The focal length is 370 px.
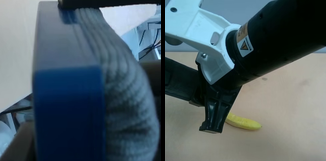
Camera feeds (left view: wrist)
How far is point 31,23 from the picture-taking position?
52.0 centimetres

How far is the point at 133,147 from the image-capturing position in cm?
7.9

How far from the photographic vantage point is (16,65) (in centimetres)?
49.5

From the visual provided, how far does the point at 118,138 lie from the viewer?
7.9 centimetres

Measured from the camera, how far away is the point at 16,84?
0.495 metres

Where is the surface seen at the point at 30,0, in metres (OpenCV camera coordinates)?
(-0.070, -0.113, 0.517)

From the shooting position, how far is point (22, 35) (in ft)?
1.650

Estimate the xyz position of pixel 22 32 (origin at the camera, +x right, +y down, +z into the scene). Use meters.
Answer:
(-0.080, -0.066, 0.503)

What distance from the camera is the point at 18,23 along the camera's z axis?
19.59 inches

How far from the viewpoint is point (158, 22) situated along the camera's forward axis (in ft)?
4.404

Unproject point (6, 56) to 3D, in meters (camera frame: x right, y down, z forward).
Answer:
(-0.097, -0.032, 0.480)

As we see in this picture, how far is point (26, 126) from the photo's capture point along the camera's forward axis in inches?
4.37
